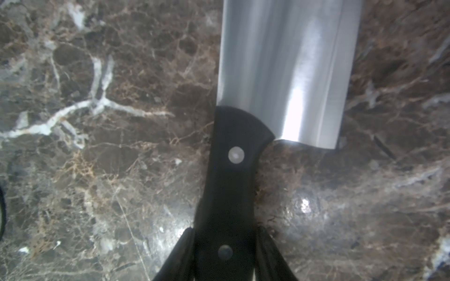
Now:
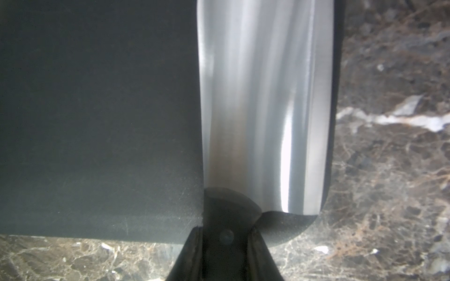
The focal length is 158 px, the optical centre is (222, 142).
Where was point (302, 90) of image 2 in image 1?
out of view
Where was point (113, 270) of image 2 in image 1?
out of view
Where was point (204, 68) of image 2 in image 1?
out of view
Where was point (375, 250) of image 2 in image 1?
[59, 242]
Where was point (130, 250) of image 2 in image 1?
out of view
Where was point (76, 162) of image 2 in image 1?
out of view
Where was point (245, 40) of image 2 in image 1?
out of view
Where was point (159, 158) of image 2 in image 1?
out of view
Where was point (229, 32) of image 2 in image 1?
out of view
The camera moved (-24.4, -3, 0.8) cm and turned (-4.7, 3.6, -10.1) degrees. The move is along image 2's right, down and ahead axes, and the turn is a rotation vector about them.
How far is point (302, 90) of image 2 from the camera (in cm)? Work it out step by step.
Match in image 1: out of view, so can't triangulate
Depth ≈ 8.1 cm
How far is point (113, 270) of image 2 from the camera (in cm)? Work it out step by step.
Match in image 1: out of view, so can't triangulate
Depth ≈ 12.1 cm
